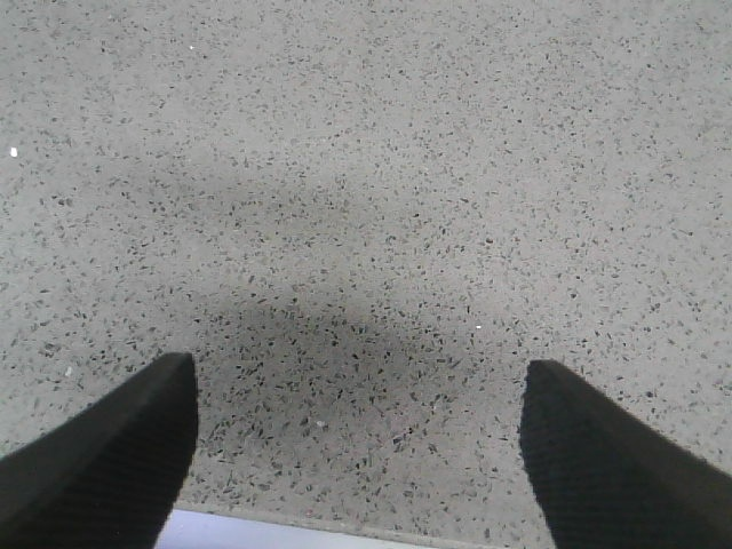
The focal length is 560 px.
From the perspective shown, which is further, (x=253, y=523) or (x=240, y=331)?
(x=240, y=331)

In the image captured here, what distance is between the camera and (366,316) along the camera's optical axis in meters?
0.246

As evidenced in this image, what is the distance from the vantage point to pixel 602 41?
323 millimetres

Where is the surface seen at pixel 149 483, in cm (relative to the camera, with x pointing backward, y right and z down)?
(-9.4, -3.5, 3.7)

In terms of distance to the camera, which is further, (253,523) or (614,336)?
(614,336)

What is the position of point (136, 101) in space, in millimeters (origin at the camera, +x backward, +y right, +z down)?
(-285, -113, -80)

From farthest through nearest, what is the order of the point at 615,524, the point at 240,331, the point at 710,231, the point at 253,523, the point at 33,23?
the point at 33,23 > the point at 710,231 > the point at 240,331 > the point at 253,523 > the point at 615,524

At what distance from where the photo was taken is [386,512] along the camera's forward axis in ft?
0.714

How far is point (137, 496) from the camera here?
0.295 feet

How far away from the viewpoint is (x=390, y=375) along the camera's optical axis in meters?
0.237

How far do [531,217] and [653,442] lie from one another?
7.83 inches

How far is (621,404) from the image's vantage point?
239 millimetres

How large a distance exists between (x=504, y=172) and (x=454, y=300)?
75 millimetres

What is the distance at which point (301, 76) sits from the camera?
0.299 meters

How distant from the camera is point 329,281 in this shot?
0.825 ft

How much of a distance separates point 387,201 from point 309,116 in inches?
2.46

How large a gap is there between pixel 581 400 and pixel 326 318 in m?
0.158

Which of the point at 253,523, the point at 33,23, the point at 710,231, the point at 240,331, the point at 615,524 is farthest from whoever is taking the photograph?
the point at 33,23

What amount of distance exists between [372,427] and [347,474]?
2.0 cm

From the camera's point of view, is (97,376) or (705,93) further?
(705,93)

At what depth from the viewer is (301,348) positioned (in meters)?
0.239

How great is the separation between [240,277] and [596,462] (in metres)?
0.187

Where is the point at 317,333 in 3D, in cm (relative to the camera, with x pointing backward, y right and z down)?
(-24.2, -1.9, 3.1)
